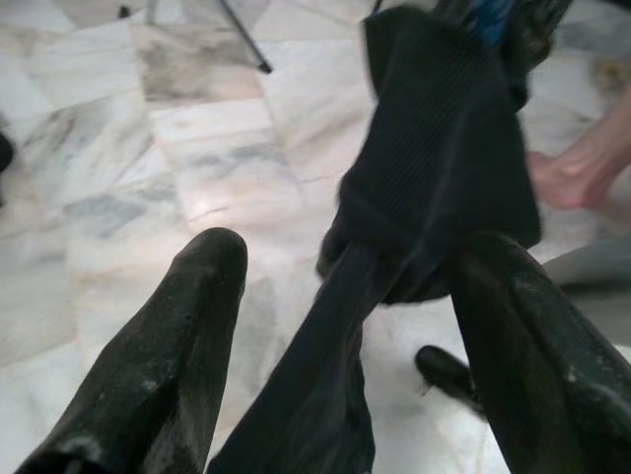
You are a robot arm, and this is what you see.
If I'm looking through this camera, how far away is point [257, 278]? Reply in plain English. Close to 33.0 inches.
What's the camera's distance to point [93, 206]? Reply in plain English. About 35.1 inches from the camera.
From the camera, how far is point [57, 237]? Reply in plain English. Around 33.9 inches.
